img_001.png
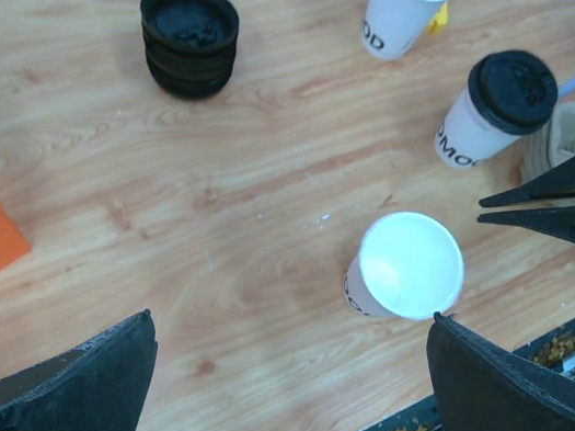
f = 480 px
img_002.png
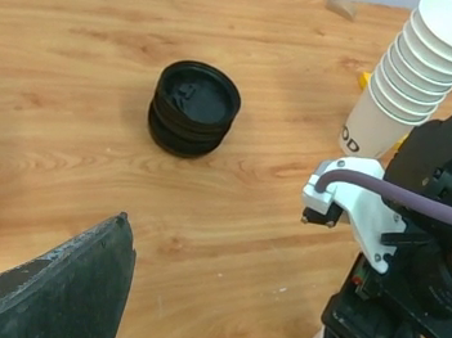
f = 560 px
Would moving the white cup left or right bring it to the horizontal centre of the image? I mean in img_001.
left
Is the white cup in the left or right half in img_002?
right
